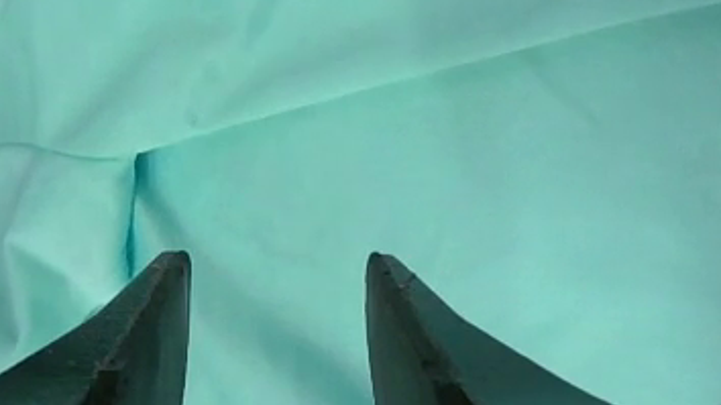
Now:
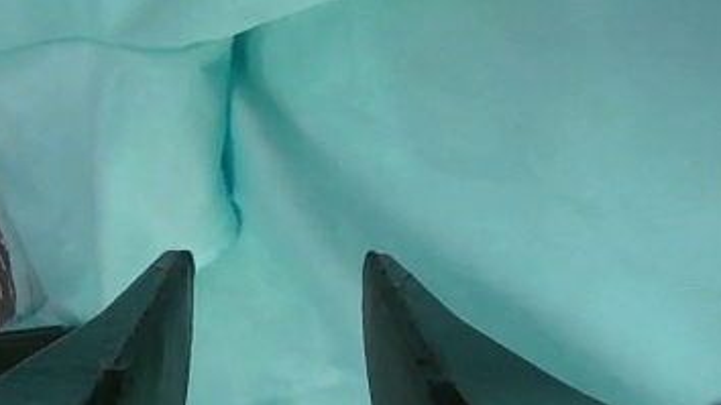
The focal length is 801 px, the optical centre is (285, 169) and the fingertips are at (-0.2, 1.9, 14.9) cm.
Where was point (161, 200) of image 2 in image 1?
[74, 278]
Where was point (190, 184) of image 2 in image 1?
[97, 266]
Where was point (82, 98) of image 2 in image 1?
[22, 191]
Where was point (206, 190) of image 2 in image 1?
[110, 272]
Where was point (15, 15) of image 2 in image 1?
out of view
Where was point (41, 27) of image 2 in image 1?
out of view
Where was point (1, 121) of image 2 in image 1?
out of view
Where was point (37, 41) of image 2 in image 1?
out of view
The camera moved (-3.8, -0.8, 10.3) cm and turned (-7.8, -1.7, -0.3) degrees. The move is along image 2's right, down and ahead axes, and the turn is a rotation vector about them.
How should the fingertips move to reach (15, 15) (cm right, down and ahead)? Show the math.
Same point in image 1: out of view, so can't triangulate
Depth by eye ~ 30.7 cm
Right of the camera = (x - centre x) * depth / focal length = (15 - 285) * 30.7 / 801 = -10.3 cm
Down from the camera = (y - centre y) * depth / focal length = (15 - 169) * 30.7 / 801 = -5.9 cm
From the fingertips = (right, down, depth) - fingertips = (-10.3, -5.9, 30.7) - (-0.2, 1.9, 14.9) = (-10.1, -7.8, 15.8) cm
Between the fingers? no
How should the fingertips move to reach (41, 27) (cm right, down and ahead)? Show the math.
Same point in image 1: out of view, so can't triangulate
Depth by eye ~ 30.0 cm
Right of the camera = (x - centre x) * depth / focal length = (41 - 285) * 30.0 / 801 = -9.1 cm
Down from the camera = (y - centre y) * depth / focal length = (27 - 169) * 30.0 / 801 = -5.3 cm
From the fingertips = (right, down, depth) - fingertips = (-9.1, -5.3, 30.0) - (-0.2, 1.9, 14.9) = (-8.9, -7.2, 15.1) cm
Between the fingers? no
